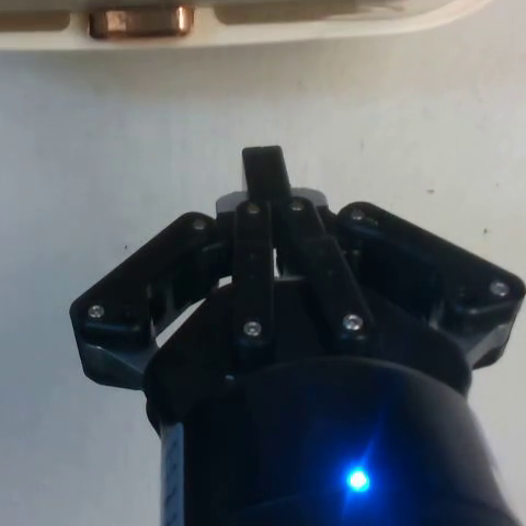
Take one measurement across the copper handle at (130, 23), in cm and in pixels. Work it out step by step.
Physical size ≈ 4.4 cm
Opposite edges: (88, 26), (192, 20)
Size in the image = √((192 − 88)² + (26 − 20)²) = 104 px
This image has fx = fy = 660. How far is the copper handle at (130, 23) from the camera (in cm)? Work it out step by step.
Distance = focal length × physical size / size in the image = 660 × 4.4 / 104 = 27.9 cm
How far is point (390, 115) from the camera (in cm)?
42.4
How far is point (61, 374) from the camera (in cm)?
51.6
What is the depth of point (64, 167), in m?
0.45
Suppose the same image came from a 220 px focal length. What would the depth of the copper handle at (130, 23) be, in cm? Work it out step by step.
Distance = focal length × physical size / size in the image = 220 × 4.4 / 104 = 9.3 cm
